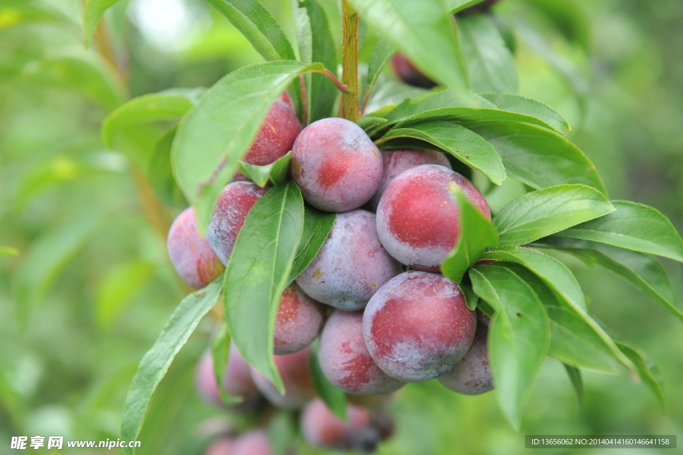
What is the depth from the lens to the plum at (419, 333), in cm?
41.4
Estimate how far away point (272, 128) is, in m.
0.43
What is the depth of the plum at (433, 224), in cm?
41.4
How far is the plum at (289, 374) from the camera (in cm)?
53.7
